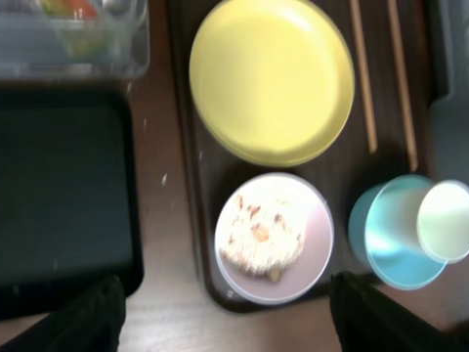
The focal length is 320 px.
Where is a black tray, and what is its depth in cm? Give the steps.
Pixel: (24, 219)
Opposite edges: (25, 86), (25, 315)
Apparent span = 315 - 86 = 229 px
Real span ~ 20.9 cm
Depth = focal length * real span / apparent span = 320 * 20.9 / 229 = 29.2 cm
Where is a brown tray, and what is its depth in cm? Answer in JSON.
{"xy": [349, 169], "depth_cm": 37.3}
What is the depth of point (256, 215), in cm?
32.7
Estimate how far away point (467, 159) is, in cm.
37.1
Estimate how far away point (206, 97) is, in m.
0.33
